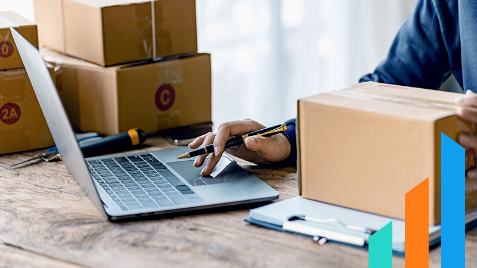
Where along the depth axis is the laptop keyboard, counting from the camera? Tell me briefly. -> Estimated at 93.1 cm.
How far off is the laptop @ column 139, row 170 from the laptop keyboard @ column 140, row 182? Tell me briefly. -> About 4.9 cm apart.
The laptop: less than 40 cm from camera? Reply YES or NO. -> NO
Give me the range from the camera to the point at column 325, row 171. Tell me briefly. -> Maybe 83.5 cm.
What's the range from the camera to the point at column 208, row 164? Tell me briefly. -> 96.8 cm.
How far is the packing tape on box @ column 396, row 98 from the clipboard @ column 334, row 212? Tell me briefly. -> Roughly 13.0 cm.
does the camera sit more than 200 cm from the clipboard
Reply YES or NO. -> NO
